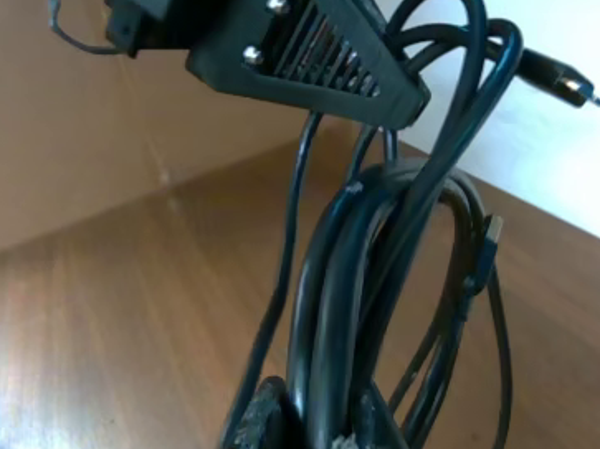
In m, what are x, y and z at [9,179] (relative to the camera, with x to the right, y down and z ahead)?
(-0.494, -0.077, 0.928)

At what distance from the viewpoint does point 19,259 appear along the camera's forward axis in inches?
36.62

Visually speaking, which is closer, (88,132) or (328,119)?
(88,132)

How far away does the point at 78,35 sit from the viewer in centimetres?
87.9

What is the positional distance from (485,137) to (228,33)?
0.659 m

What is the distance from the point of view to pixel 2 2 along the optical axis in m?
0.821

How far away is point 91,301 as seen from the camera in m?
0.774

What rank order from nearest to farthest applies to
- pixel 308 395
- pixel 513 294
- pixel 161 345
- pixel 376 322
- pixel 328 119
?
pixel 308 395 → pixel 376 322 → pixel 513 294 → pixel 161 345 → pixel 328 119

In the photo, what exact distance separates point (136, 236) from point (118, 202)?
0.141m

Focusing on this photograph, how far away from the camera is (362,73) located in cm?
19.5

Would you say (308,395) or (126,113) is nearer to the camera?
(308,395)

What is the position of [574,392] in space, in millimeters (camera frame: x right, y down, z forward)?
(252, 154, 480)

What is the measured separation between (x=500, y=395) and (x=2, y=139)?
0.843m

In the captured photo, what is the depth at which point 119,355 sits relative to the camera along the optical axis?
0.662m

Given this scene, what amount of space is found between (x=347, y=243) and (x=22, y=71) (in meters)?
0.924

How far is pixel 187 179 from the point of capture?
1.055 meters

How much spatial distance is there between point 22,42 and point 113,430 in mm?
625

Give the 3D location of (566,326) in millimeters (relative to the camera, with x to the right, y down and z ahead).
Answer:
(277, 106, 546)

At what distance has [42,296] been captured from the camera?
81.6cm

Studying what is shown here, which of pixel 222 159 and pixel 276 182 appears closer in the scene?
pixel 276 182

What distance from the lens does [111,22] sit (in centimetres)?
18.7

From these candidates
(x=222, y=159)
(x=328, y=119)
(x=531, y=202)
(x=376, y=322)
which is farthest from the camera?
(x=328, y=119)

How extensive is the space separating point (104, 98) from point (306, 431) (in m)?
0.954
